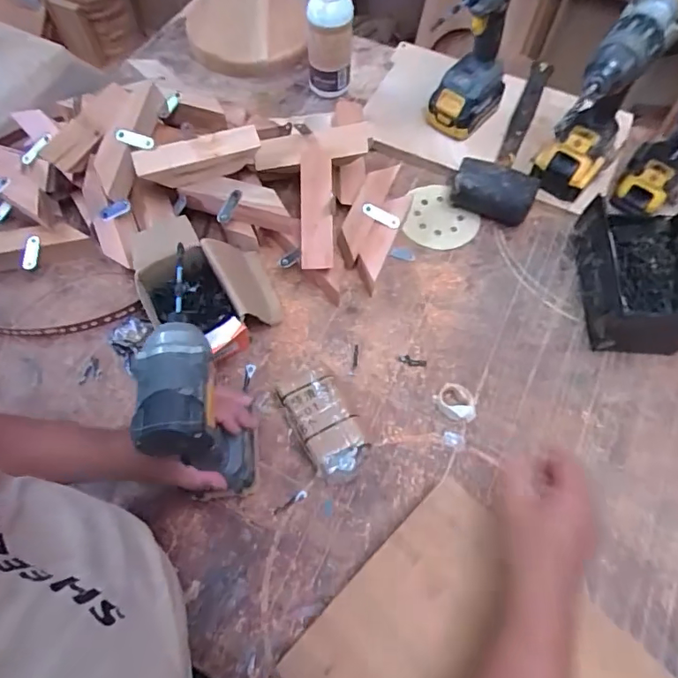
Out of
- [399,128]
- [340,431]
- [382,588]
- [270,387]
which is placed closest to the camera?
[382,588]

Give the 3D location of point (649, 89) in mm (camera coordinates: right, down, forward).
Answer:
(971, -780, 1570)

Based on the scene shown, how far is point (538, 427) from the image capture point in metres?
0.612

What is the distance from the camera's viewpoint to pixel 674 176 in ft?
2.322

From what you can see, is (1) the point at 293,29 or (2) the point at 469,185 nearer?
(2) the point at 469,185

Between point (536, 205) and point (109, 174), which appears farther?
point (536, 205)

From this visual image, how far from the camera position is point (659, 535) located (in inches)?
22.01

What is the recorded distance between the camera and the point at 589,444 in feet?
1.971

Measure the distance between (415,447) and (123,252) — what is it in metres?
0.455

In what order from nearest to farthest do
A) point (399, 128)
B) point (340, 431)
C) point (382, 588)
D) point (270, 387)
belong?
point (382, 588)
point (340, 431)
point (270, 387)
point (399, 128)

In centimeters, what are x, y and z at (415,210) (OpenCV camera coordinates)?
(11.4, -19.2, 75.0)

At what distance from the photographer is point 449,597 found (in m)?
0.494

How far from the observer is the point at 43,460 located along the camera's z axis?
0.472 metres

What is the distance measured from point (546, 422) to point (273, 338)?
359 millimetres

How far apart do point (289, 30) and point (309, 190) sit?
1.235ft

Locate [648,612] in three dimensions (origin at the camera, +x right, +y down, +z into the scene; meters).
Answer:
(0.325, 0.287, 0.528)

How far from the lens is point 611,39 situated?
0.532m

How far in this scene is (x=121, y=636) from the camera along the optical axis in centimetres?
26.0

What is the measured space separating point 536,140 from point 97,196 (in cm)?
66.8

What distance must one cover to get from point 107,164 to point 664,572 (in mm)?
816

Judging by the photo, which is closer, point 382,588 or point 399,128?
point 382,588

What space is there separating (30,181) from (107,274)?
0.157m

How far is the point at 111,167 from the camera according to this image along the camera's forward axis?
2.129 feet
